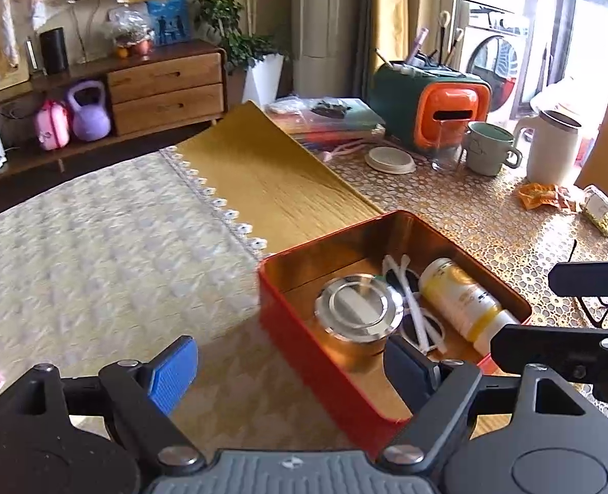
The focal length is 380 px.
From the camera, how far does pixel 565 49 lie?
7.055 ft

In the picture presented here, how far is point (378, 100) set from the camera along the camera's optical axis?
0.668 m

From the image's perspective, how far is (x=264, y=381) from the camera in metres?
0.305

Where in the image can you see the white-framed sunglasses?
(418, 318)

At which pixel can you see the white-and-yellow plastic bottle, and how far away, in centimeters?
(461, 300), 31.9 centimeters

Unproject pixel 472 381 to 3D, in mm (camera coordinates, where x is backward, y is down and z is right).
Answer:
(-86, 34, 43)

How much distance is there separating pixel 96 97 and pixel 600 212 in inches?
69.06

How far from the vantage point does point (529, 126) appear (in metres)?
0.581

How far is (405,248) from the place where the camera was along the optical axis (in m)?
0.410

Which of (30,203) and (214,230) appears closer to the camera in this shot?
(214,230)

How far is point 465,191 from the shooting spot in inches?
22.35

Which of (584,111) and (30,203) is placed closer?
(30,203)

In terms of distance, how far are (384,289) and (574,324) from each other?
247 mm

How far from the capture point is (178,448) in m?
0.059

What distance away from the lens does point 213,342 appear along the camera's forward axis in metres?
0.333

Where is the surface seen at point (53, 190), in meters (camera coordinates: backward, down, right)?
(-0.534, -0.095, -0.412)

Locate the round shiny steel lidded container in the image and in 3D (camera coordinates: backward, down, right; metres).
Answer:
(359, 305), at (-0.326, 0.050, 0.047)

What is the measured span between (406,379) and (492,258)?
0.389 metres

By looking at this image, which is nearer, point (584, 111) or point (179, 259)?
point (179, 259)

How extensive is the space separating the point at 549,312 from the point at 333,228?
0.284m
